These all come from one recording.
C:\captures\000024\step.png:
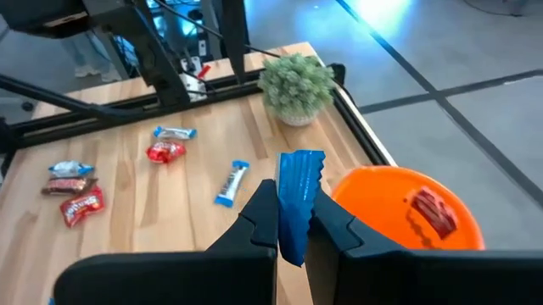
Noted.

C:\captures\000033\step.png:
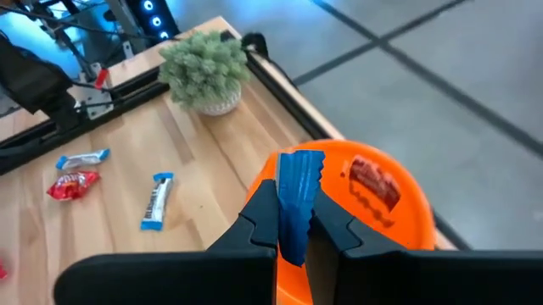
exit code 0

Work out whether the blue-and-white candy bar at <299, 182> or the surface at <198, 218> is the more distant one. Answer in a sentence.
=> The surface at <198, 218> sits farther back.
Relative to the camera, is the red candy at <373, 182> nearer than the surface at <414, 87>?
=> Yes
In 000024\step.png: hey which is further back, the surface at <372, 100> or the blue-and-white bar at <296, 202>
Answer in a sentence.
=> It would be the surface at <372, 100>.
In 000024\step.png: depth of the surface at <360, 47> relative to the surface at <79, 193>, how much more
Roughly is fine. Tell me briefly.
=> About 1.8 m.
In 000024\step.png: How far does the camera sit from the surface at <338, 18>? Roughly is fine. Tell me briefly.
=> 2.7 m from the camera.
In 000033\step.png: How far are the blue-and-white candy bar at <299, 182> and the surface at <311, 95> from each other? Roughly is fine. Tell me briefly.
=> Around 1.6 m, point to point.
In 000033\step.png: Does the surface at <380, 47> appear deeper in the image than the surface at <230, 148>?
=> Yes
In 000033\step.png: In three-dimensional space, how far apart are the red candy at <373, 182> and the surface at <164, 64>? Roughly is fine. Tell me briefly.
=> Approximately 0.4 m.
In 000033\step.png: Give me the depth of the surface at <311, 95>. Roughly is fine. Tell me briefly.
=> Somewhere near 1.6 m.
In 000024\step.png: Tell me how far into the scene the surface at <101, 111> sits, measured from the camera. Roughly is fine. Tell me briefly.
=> Looks like 0.6 m.
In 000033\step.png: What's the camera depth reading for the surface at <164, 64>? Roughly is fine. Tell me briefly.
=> Looks like 0.5 m.
